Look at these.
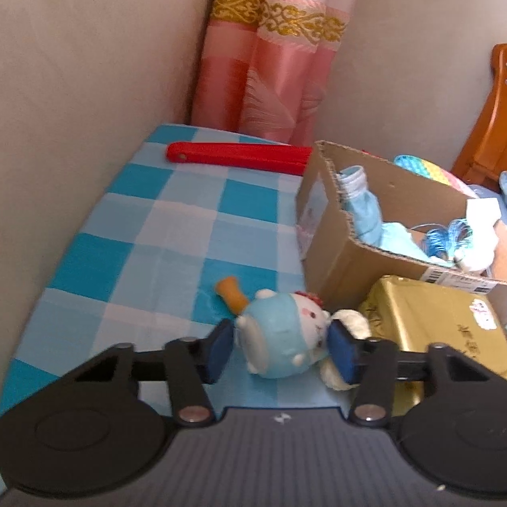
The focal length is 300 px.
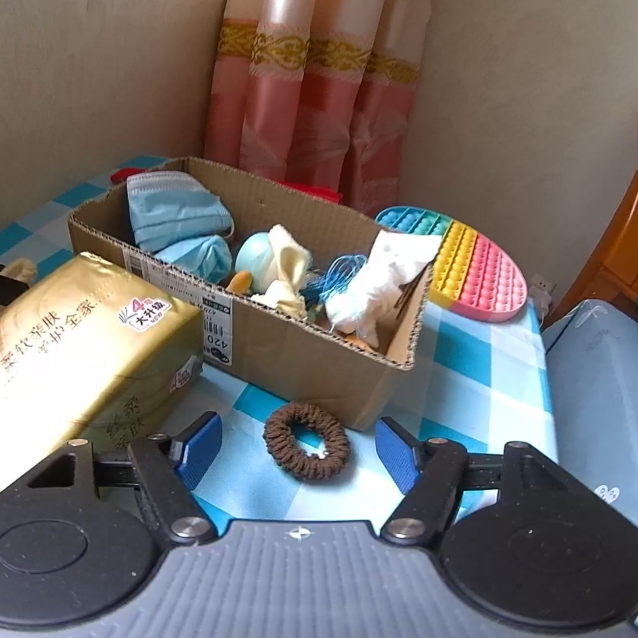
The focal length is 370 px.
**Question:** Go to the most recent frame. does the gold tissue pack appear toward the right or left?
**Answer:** left

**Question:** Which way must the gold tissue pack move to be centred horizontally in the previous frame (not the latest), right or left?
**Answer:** left

